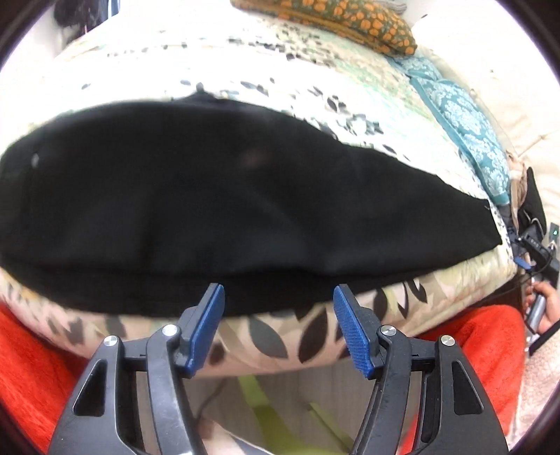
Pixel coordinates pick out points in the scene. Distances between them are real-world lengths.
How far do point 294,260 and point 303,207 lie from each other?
57mm

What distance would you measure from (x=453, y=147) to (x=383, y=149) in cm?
44.3

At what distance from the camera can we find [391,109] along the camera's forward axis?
0.441m

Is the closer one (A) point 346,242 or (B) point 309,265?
(B) point 309,265

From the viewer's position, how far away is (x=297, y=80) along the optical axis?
0.351 meters

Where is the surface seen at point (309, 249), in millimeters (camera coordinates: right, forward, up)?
(30, 200, -17)

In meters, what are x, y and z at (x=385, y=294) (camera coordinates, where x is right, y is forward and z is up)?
(0.117, 0.206, -0.068)

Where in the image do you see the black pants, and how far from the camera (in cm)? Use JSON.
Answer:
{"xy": [224, 195], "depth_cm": 19.0}

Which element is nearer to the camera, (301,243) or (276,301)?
(276,301)

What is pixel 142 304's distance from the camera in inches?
5.43

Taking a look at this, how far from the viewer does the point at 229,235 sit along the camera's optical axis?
0.182 m

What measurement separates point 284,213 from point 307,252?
0.043m

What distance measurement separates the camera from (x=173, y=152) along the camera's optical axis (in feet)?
0.565

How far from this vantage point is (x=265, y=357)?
6.43 inches

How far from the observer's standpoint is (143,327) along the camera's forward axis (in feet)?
0.439

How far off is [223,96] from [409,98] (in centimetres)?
65.9

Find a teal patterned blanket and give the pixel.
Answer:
(465,118)

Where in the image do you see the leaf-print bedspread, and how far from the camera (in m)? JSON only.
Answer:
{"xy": [315, 83], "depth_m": 0.367}

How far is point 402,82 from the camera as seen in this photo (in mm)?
616

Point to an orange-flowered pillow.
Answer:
(350, 25)

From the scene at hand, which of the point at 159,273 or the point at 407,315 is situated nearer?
the point at 159,273
